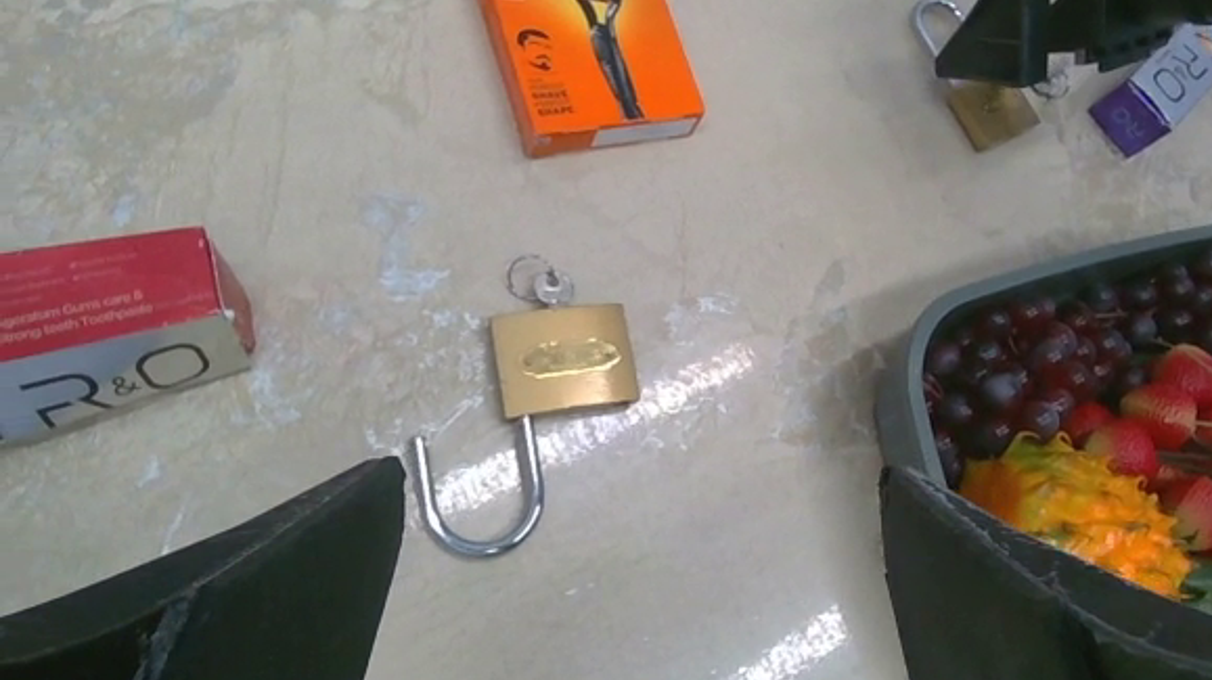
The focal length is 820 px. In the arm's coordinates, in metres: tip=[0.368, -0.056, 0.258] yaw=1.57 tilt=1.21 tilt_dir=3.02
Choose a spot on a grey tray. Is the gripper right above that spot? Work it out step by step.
Grey tray: at (901, 402)
Spot straight below the gripper: (501, 576)
Gap right in the picture ≈ 0.184 m
Gap up in the picture ≈ 0.083 m
Picture right, in the arm's axes = (cos(yaw), sin(yaw)) = (cos(1.57), sin(1.57)) = (0.001, 1.000)
Picture up, in the arm's axes = (-sin(yaw), cos(yaw)) = (-1.000, 0.001)
Move = gap right × picture right + gap up × picture up = 0.184 × (0.001, 1.000) + 0.083 × (-1.000, 0.001) = (-0.083, 0.184) m
Goal = tip + move = (0.368, -0.056) + (-0.083, 0.184) = (0.285, 0.128) m
Length of the move = √((-0.083)² + 0.184²) = 0.202 m
Lined up (within 0.02 m)? 0.202 ≥ 0.02, so no
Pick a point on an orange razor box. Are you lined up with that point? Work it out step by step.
Orange razor box: at (582, 36)
Spot straight below the gripper: (501, 576)
Gap right in the picture ≈ 0.020 m
Gap up in the picture ≈ 0.279 m
Picture right, in the arm's axes = (cos(yaw), sin(yaw)) = (cos(1.57), sin(1.57)) = (0.001, 1.000)
Picture up, in the arm's axes = (-sin(yaw), cos(yaw)) = (-1.000, 0.001)
Move = gap right × picture right + gap up × picture up = 0.020 × (0.001, 1.000) + 0.279 × (-1.000, 0.001) = (-0.279, 0.020) m
Goal = tip + move = (0.368, -0.056) + (-0.279, 0.020) = (0.089, -0.036) m
Length of the move = √((-0.279)² + 0.020²) = 0.280 m
Lined up (within 0.02 m)? 0.280 ≥ 0.02, so no
